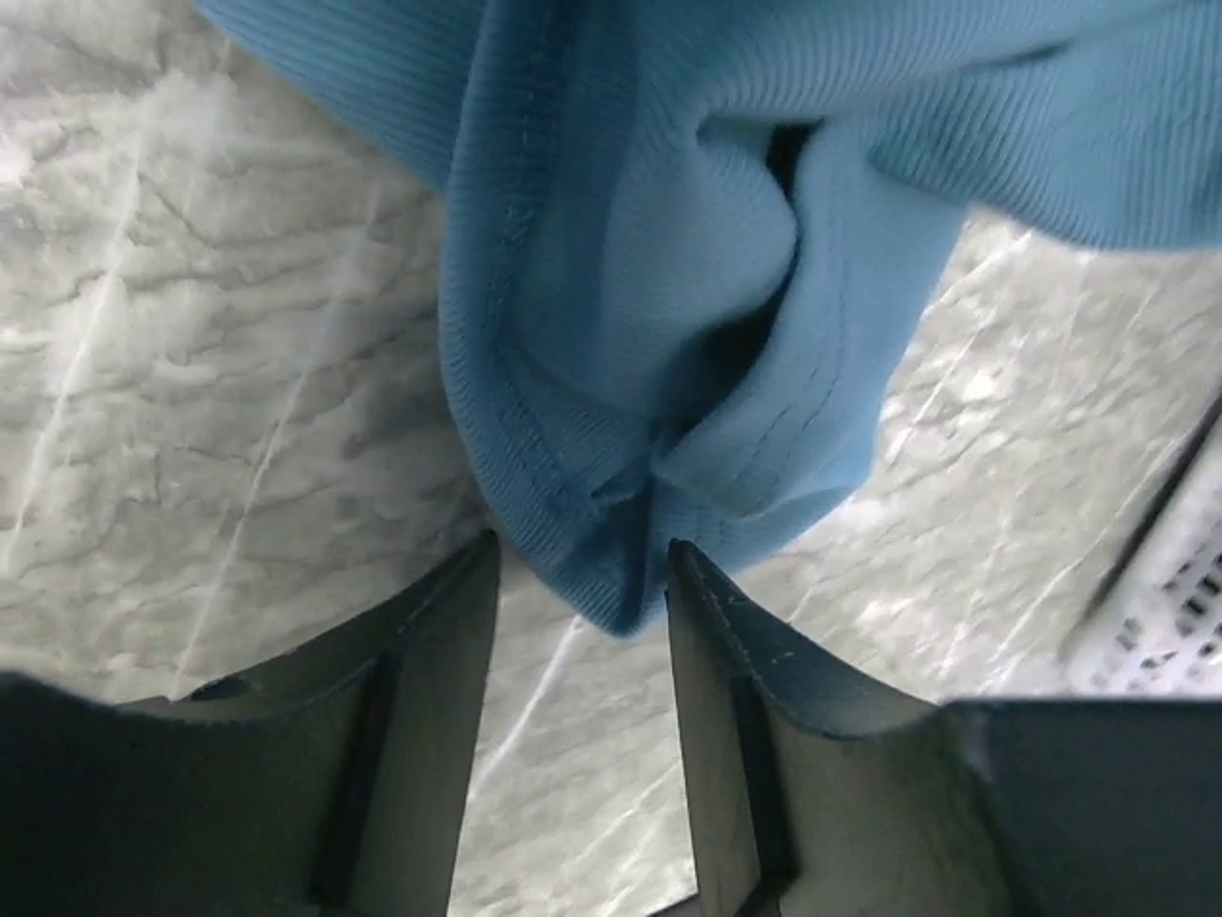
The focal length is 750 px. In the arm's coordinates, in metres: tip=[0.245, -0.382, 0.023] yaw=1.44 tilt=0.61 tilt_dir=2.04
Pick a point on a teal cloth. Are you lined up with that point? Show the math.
Teal cloth: at (680, 319)
Where the gripper would land if lowered vertically: (578, 552)
Error right in the picture ≈ 0.007 m
Error up in the picture ≈ 0.054 m
Picture right, in the arm's axes = (cos(yaw), sin(yaw)) = (cos(1.44), sin(1.44)) = (0.130, 0.991)
Picture up, in the arm's axes = (-sin(yaw), cos(yaw)) = (-0.991, 0.130)
Move = error right · picture right + error up · picture up = 0.007 · (0.130, 0.991) + 0.054 · (-0.991, 0.130) = (-0.053, 0.014) m
Target = tip + move = (0.245, -0.382) + (-0.053, 0.014) = (0.192, -0.368) m
Distance to move = √((-0.053)² + 0.014²) = 0.055 m
Lined up (within 0.02 m)? 0.055 ≥ 0.02, so no
